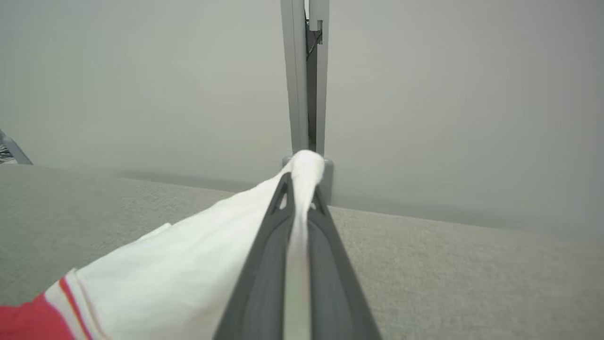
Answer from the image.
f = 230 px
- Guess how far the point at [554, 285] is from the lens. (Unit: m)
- Approx. 0.175 m
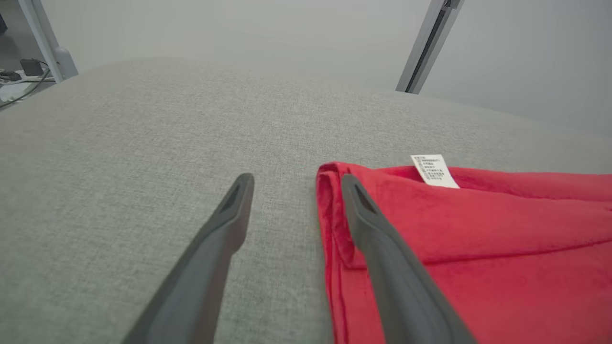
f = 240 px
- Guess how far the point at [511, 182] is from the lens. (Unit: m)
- Approx. 0.185 m
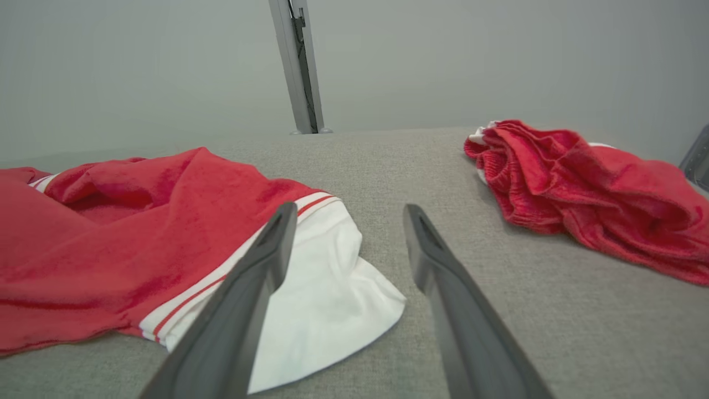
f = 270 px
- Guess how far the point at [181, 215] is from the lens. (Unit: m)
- Approx. 0.195 m
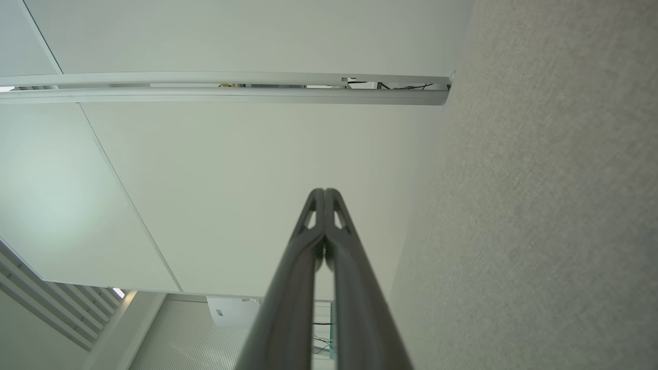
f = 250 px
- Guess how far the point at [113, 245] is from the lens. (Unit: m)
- Approx. 1.174 m
